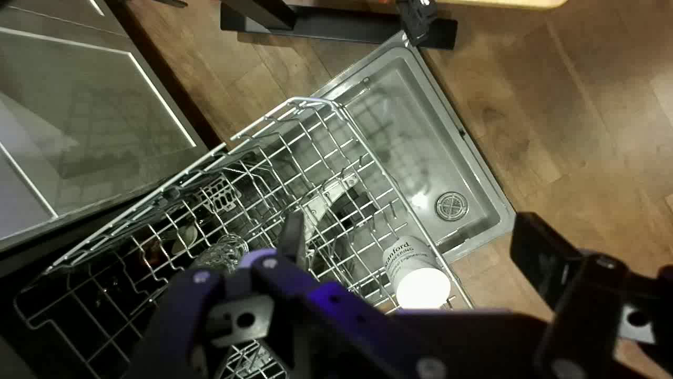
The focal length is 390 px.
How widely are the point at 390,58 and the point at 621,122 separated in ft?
2.493

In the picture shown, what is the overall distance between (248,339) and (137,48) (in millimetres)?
1374

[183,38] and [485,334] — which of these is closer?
[485,334]

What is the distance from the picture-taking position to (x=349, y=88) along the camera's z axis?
3.401ft

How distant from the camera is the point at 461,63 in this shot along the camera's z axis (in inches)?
46.50

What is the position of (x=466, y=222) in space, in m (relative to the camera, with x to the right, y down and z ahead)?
(0.358, 0.089, 1.080)

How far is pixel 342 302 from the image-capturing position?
0.300ft

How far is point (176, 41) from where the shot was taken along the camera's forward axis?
122.3cm

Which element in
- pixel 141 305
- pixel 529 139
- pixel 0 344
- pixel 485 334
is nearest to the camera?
pixel 485 334

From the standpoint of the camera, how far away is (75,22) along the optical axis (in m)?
0.919

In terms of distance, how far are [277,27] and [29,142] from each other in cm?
68.2

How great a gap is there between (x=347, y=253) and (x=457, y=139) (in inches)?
19.86

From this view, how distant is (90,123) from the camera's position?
0.769 m

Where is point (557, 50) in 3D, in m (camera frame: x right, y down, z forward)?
(0.650, -0.417, 1.148)

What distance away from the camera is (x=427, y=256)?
594 mm

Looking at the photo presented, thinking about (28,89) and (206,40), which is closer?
(28,89)

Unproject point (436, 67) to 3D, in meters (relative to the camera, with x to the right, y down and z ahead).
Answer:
(0.300, -0.379, 1.190)

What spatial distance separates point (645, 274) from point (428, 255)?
43.99 inches

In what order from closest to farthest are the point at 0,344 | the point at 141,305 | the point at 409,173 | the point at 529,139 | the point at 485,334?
1. the point at 485,334
2. the point at 0,344
3. the point at 141,305
4. the point at 409,173
5. the point at 529,139

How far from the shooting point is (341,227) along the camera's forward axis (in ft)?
2.213

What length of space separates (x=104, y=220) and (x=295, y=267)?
2.399ft

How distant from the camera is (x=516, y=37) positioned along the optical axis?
1.150 meters

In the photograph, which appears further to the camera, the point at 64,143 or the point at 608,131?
the point at 608,131
